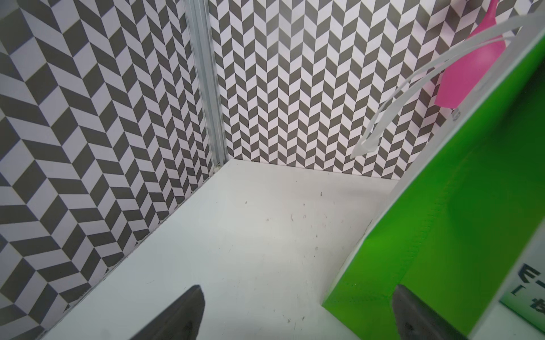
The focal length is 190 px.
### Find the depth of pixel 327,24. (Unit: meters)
0.382 m.

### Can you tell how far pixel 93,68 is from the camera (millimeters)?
237 mm.

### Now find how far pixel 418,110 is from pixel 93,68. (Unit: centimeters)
56.2 cm.

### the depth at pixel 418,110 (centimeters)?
42.3 cm.

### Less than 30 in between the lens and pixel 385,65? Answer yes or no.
Yes.

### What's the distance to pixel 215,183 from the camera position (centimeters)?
42.2 cm.

